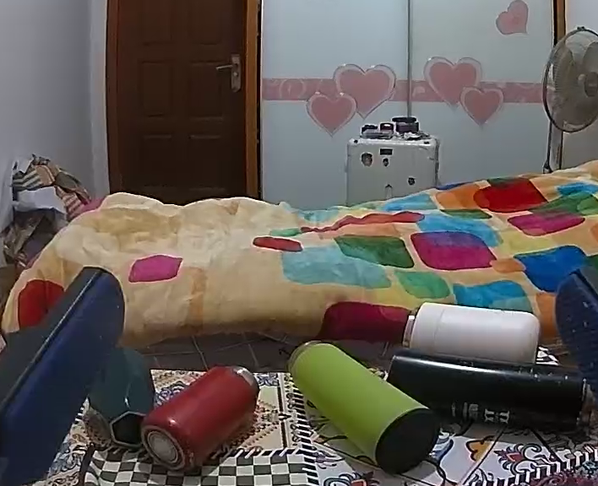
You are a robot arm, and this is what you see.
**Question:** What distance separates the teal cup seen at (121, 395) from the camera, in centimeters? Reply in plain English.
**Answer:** The camera sees the teal cup seen at (121, 395) at a depth of 44.2 centimeters.

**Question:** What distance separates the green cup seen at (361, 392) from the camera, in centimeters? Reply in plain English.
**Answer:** The camera sees the green cup seen at (361, 392) at a depth of 43.9 centimeters.

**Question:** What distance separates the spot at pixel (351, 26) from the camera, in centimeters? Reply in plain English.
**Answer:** The camera sees the spot at pixel (351, 26) at a depth of 219.0 centimeters.

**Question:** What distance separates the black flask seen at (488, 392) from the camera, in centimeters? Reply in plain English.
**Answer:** The camera sees the black flask seen at (488, 392) at a depth of 44.0 centimeters.

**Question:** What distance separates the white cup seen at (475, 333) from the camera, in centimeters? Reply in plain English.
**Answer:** The camera sees the white cup seen at (475, 333) at a depth of 50.4 centimeters.

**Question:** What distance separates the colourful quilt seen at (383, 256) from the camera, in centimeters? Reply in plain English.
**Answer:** The camera sees the colourful quilt seen at (383, 256) at a depth of 97.0 centimeters.

